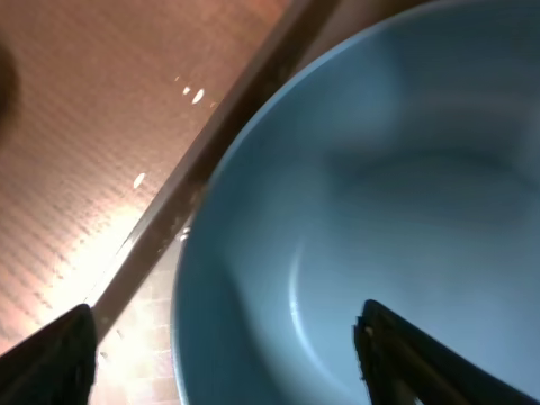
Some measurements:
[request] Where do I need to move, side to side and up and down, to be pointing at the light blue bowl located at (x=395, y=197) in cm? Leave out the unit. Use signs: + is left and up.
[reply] -7.4, 0.9
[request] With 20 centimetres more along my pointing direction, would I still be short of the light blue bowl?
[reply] no
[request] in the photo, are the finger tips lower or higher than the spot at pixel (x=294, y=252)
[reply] lower
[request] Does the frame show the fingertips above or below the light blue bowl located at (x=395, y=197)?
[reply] below
